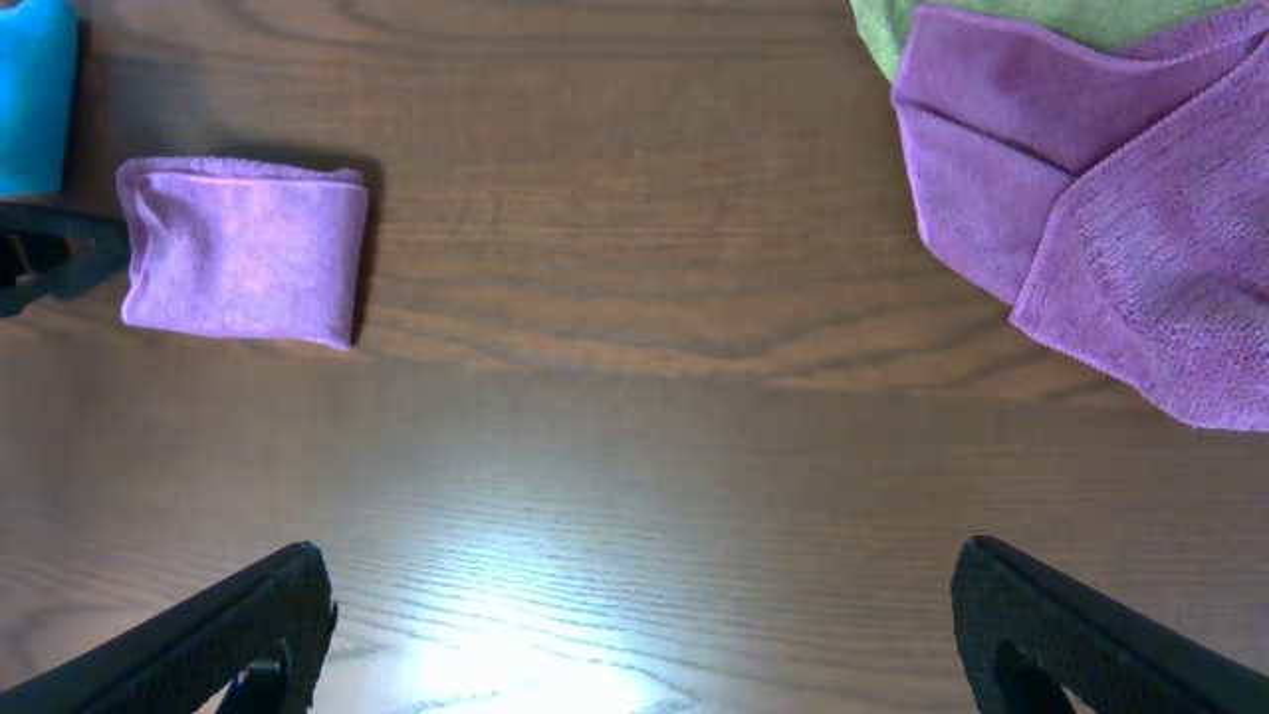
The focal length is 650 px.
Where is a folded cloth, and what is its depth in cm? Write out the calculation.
Location: (244, 250)
Edge pixels: (228, 337), (245, 159)
Span in the image = √((245 − 228)² + (337 − 159)²) = 179 px
True span ≈ 11.1 cm
Depth = focal length × true span / span in the image = 650 × 11.1 / 179 = 40.3 cm
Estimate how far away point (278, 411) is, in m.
0.423
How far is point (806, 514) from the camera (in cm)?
35.4
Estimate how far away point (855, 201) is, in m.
0.359
